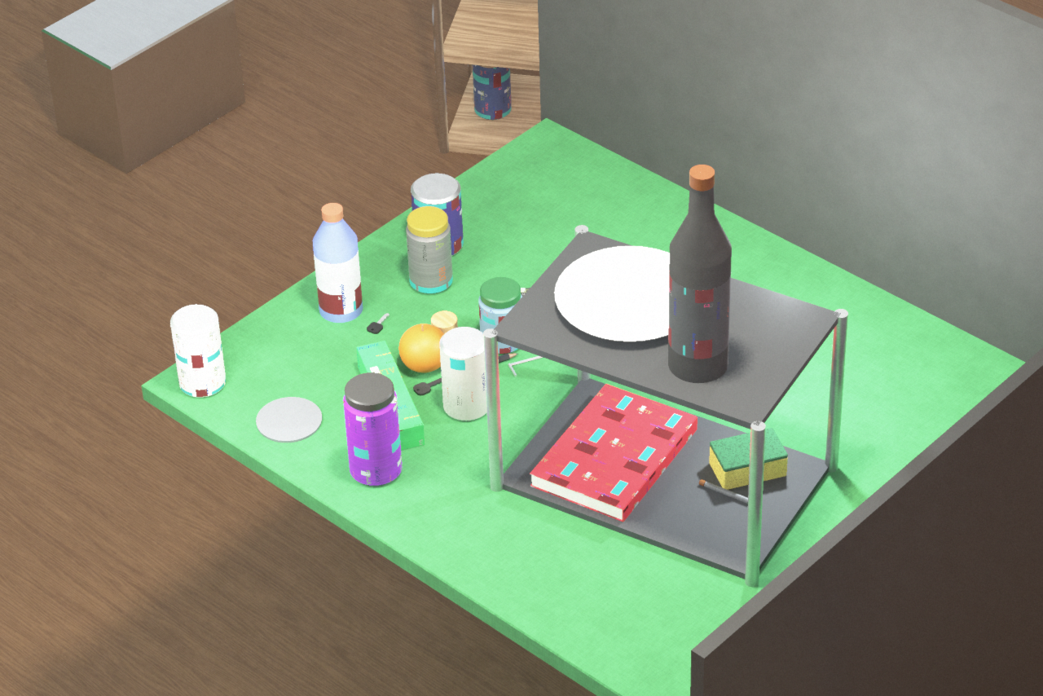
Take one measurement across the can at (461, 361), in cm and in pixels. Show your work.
Actual span ≈ 13.2 cm
Endpoints: (460, 327), (465, 419)
Apparent span = √((465 − 460)² + (419 − 327)²) = 92 px
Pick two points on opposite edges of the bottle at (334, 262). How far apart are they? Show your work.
Actual span ≈ 6.4 cm
Endpoints: (314, 264), (359, 260)
Apparent span = √((359 − 314)² + (264 − 260)²) = 45 px
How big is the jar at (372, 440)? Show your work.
Actual span ≈ 15.9 cm
Endpoints: (368, 372), (376, 485)
Apparent span = √((376 − 368)² + (485 − 372)²) = 113 px
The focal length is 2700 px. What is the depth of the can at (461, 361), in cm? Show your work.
Depth = focal length × actual span / apparent span = 2700 × 13.2 / 92 = 387.4 cm
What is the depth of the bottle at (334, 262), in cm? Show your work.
Depth = focal length × actual span / apparent span = 2700 × 6.4 / 45 = 384.0 cm
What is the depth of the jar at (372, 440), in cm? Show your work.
Depth = focal length × actual span / apparent span = 2700 × 15.9 / 113 = 379.9 cm
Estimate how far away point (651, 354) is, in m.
3.435
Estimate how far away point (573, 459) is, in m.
3.641
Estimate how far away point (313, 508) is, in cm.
366.4
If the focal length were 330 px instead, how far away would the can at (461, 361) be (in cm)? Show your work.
Depth = focal length × actual span / apparent span = 330 × 13.2 / 92 = 47.3 cm
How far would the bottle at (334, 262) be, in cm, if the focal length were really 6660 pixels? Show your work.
Depth = focal length × actual span / apparent span = 6660 × 6.4 / 45 = 947.2 cm
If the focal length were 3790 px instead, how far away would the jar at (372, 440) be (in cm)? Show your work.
Depth = focal length × actual span / apparent span = 3790 × 15.9 / 113 = 533.3 cm
